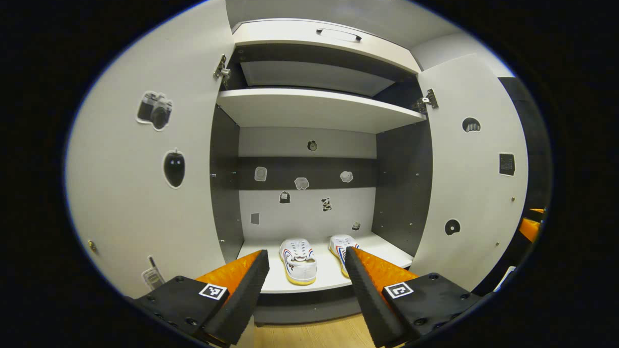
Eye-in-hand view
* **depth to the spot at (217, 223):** 27.8 cm.
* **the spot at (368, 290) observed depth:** 7.1 cm.
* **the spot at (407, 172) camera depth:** 42.5 cm.
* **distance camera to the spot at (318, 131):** 54.6 cm.
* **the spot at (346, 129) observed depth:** 54.9 cm.
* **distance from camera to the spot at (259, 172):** 51.3 cm.
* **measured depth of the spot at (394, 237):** 45.6 cm.
